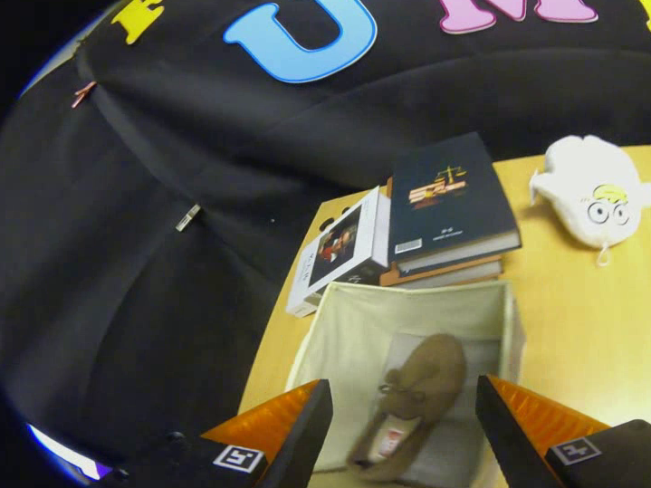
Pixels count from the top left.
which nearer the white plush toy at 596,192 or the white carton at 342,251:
the white plush toy
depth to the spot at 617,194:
24 centimetres
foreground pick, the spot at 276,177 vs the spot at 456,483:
the spot at 456,483
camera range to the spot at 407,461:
26 centimetres
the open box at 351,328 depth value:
33 centimetres
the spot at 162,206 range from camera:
95 centimetres
